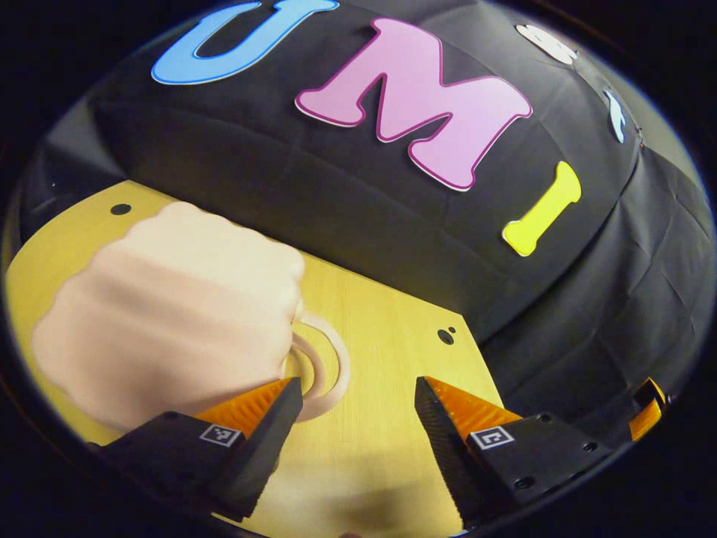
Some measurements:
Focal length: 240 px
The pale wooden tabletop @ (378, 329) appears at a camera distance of 0.481 m.
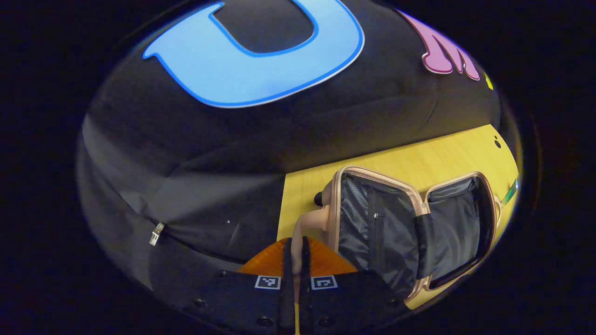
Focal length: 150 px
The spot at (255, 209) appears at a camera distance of 0.568 m.
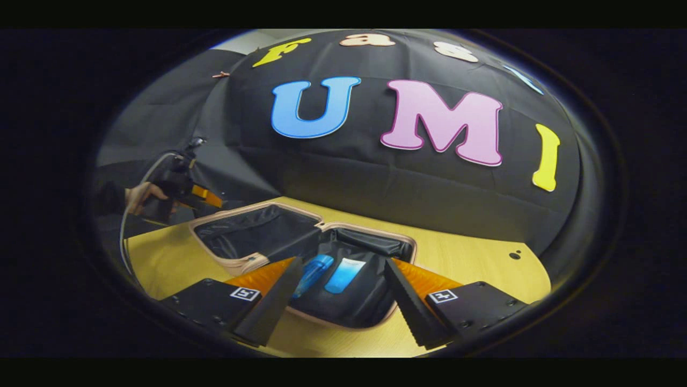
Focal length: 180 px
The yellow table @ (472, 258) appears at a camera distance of 0.381 m.
